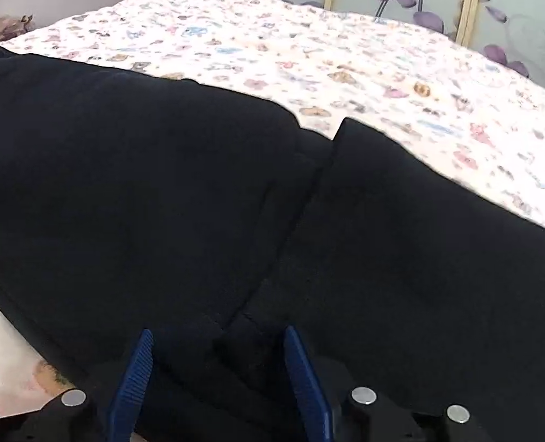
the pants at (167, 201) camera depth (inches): 6.3
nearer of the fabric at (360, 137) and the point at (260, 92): fabric at (360, 137)
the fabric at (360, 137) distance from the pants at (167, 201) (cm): 11.0
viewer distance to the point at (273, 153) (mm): 182
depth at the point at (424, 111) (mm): 364
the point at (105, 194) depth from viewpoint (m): 0.161
